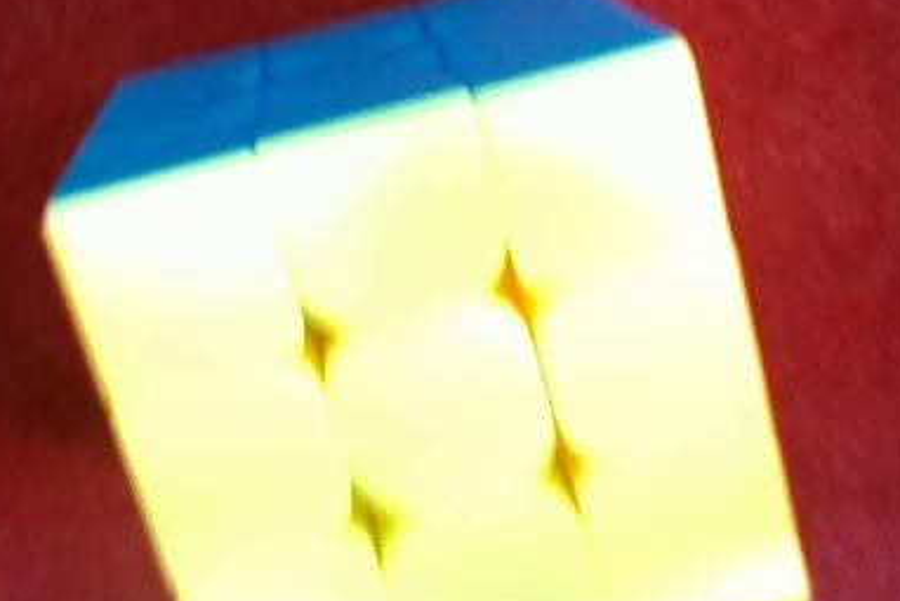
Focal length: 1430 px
From what the wrist cam shows, up or down to be dead-on the cube at (399,267)?
Answer:
Move the hand up.
What's the range from the camera to the cube at (399,267)?
Answer:
Estimated at 12.1 centimeters.
